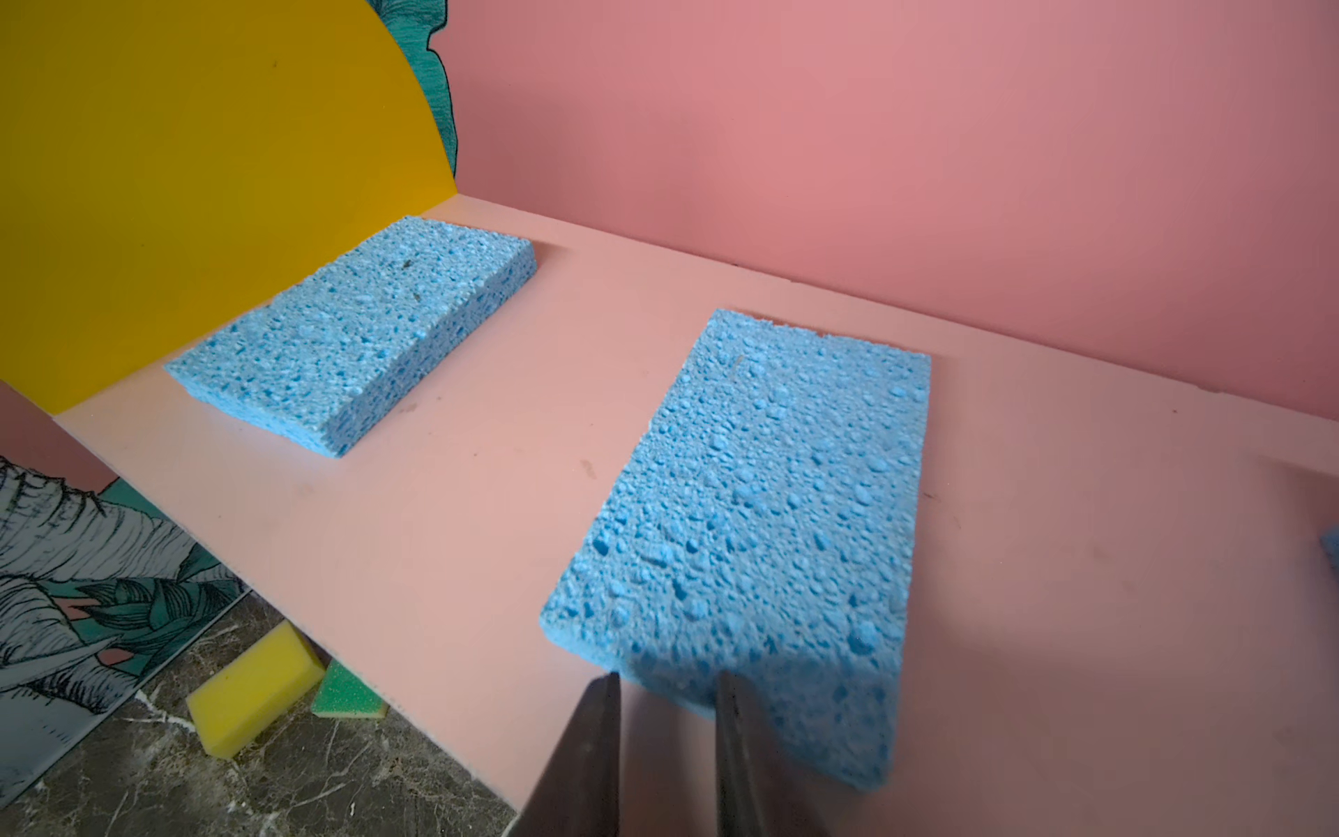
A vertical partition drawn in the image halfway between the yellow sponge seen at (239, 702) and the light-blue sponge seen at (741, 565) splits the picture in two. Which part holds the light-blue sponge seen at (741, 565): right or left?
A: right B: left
A
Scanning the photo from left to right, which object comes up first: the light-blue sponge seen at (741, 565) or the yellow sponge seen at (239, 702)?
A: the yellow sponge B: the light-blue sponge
A
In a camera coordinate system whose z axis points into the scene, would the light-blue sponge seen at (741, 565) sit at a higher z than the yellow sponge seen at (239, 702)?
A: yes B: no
B
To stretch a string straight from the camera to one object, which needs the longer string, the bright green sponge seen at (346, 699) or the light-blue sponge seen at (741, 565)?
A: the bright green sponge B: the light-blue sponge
A
